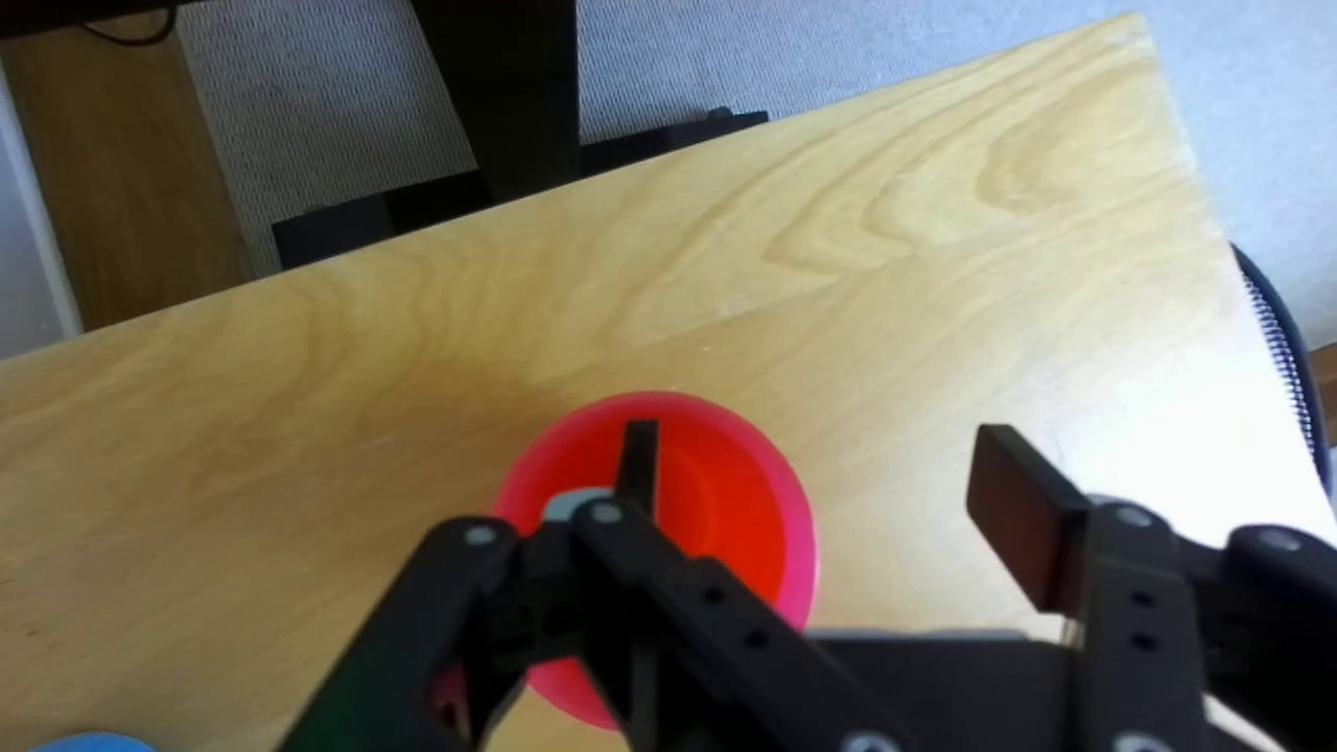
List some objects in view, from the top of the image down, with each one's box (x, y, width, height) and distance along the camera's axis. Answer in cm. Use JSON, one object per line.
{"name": "black metal stand", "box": [273, 0, 495, 268], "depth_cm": 55.0}
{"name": "red bowl", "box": [493, 392, 325, 337], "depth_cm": 19.4}

